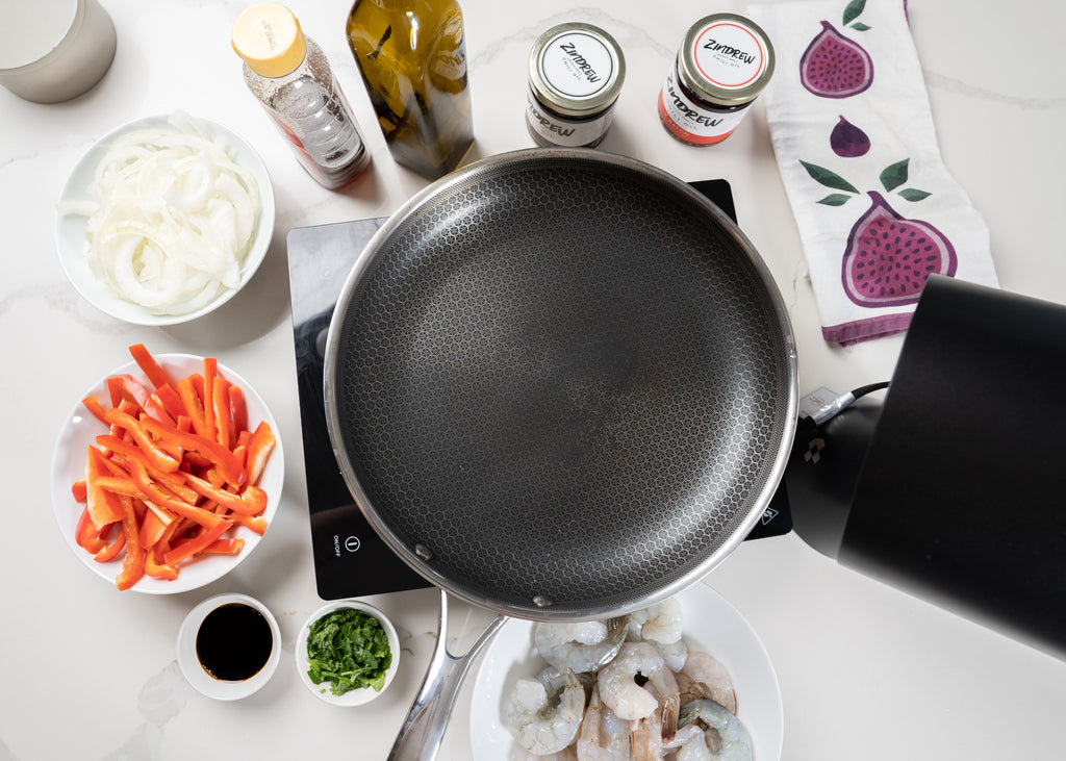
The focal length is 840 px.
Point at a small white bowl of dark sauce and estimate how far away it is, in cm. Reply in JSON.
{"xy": [229, 645], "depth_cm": 63.8}
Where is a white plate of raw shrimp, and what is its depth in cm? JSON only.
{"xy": [696, 634], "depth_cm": 64.0}
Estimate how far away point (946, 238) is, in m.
0.664
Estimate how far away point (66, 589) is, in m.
0.665
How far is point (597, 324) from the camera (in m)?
0.464
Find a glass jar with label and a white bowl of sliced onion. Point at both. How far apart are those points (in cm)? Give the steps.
Glass jar with label: pixel (715, 79), depth ≈ 57.7 cm
White bowl of sliced onion: pixel (165, 219), depth ≈ 61.7 cm
Difference across the image ≈ 40.4 cm
Depth difference = 61.7 - 57.7 = 4.0 cm
Straight-line distance = √(difference across the image² + depth difference²) = √(40.4² + 4.0²) = 40.6 cm
